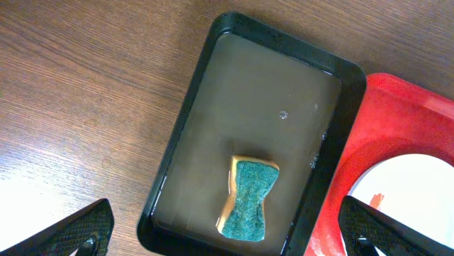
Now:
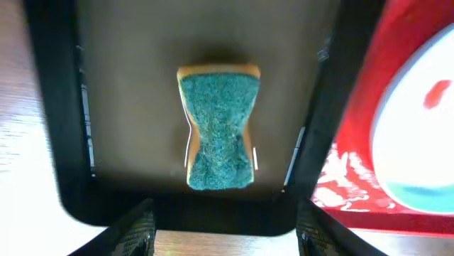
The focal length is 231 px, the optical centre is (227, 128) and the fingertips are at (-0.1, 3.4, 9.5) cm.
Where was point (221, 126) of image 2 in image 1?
[254, 194]
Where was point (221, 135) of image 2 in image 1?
[253, 199]
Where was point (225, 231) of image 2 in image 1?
out of view
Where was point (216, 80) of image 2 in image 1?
[257, 166]
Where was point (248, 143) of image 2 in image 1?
[263, 211]
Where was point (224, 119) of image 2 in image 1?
[256, 190]
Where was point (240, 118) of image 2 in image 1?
[263, 192]
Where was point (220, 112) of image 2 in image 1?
[255, 184]
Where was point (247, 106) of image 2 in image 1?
[269, 185]
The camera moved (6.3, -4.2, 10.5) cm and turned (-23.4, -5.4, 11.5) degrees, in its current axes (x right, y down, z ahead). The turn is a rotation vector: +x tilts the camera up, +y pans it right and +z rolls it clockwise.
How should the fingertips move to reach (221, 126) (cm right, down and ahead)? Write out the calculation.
Same point in image 1: (254, 194)
Lens distortion: small
With the camera's turn undone = (254, 194) rotated by (23.4, 5.4, -11.5) degrees = (279, 90)
Parallax in x = 279 − 221 = 58 px
Pixels from centre = 279 − 227 = 52 px
Depth = (focal length × move right − pixels from centre × move ahead) / parallax = (231 × 6.3 − 52 × 10.5) / 58 = (1455.3 − 546) / 58 = 909.3 / 58 = 15.7 cm
Right of the camera = (x − centre x) × depth / focal length = (221 − 227) × 15.7 / 231 = -0.4 cm
Down from the camera = (y − centre y) × depth / focal length = (126 − 128) × 15.7 / 231 = -0.1 cm
From the fingertips = (right, down, depth) − fingertips = (-0.4, -0.1, 15.7) − (-0.1, 3.4, 9.5) = (-0.3, -3.5, 6.2) cm
Is that point where the fingertips would close? no
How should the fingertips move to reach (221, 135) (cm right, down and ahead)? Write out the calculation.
Same point in image 1: (253, 199)
Lens distortion: small
With the camera's turn undone = (253, 199) rotated by (23.4, 5.4, -11.5) degrees = (278, 95)
Parallax in x = 278 − 221 = 57 px
Pixels from centre = 278 − 227 = 51 px
Depth = (focal length × move right − pixels from centre × move ahead) / parallax = (231 × 6.3 − 51 × 10.5) / 57 = (1455.3 − 535.5) / 57 = 919.8 / 57 = 16.1 cm
Right of the camera = (x − centre x) × depth / focal length = (221 − 227) × 16.1 / 231 = -0.4 cm
Down from the camera = (y − centre y) × depth / focal length = (135 − 128) × 16.1 / 231 = 0.5 cm
From the fingertips = (right, down, depth) − fingertips = (-0.4, 0.5, 16.1) − (-0.1, 3.4, 9.5) = (-0.3, -2.9, 6.6) cm
Is that point where the fingertips would close? no
